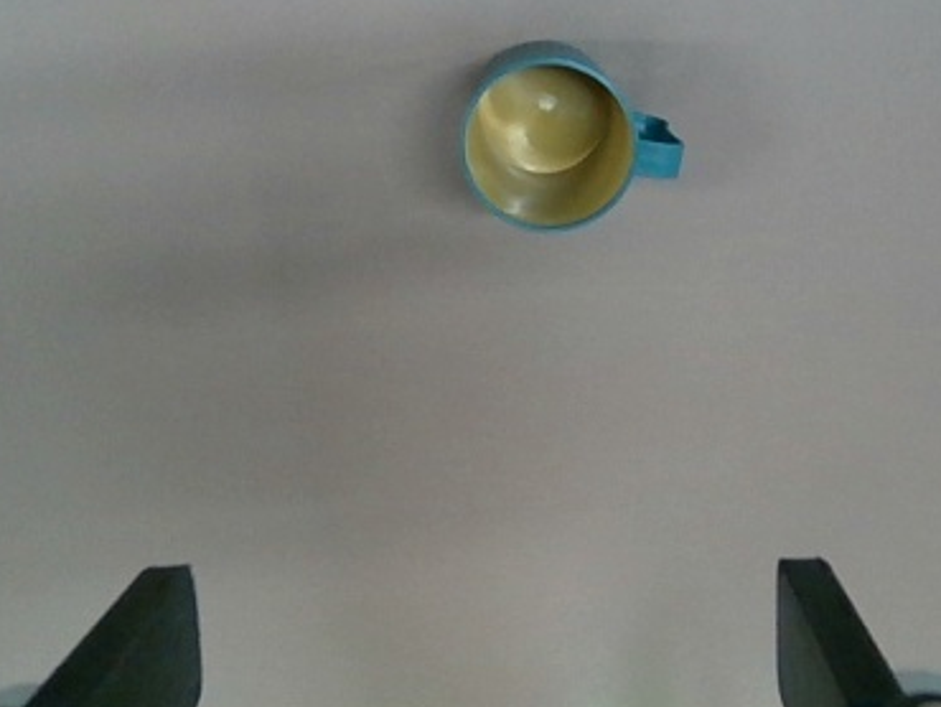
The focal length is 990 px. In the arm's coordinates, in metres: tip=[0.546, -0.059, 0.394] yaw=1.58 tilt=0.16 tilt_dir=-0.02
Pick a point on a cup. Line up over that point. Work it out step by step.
Cup: pixel (555, 143)
Where the gripper would land: (528, 135)
Offset right in the picture ≈ 0.015 m
Offset up in the picture ≈ -0.005 m
Picture right, in the arm's axes = (cos(yaw), sin(yaw)) = (cos(1.58), sin(1.58)) = (-0.009, 1.000)
Picture up, in the arm's axes = (-sin(yaw), cos(yaw)) = (-1.000, -0.009)
Move = offset right * picture right + offset up * picture up = 0.015 * (-0.009, 1.000) + (-0.005) * (-1.000, -0.009) = (0.005, 0.015) m
New position = tip + move = (0.546, -0.059) + (0.005, 0.015) = (0.551, -0.044) m
Length of the move = sqrt(0.005^2 + 0.015^2) = 0.016 m
Lined up to begin with (within 0.02 m)? 0.016 < 0.02, so yes
